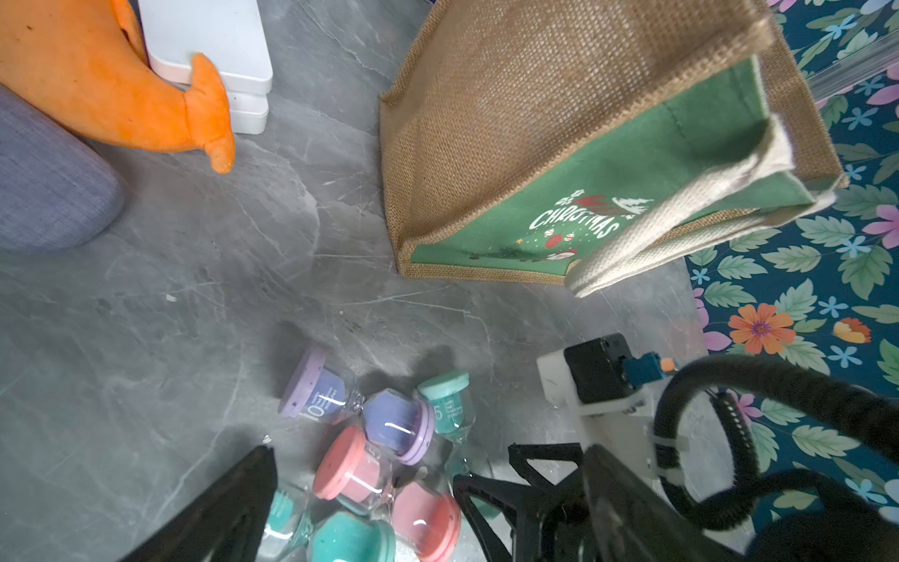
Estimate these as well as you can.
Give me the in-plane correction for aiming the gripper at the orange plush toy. 181 mm to the left and 113 mm up.
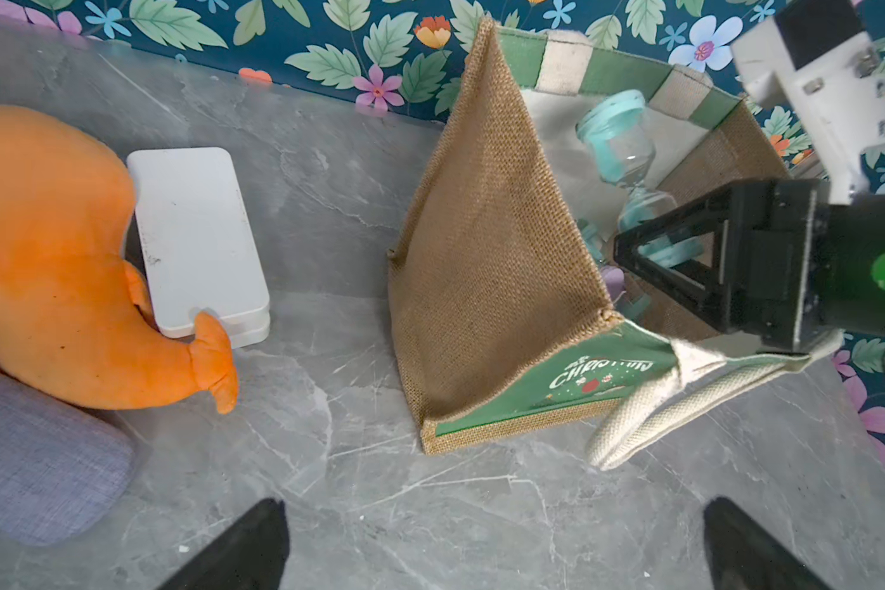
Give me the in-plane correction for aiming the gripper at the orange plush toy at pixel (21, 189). 269 mm to the left and 23 mm up.
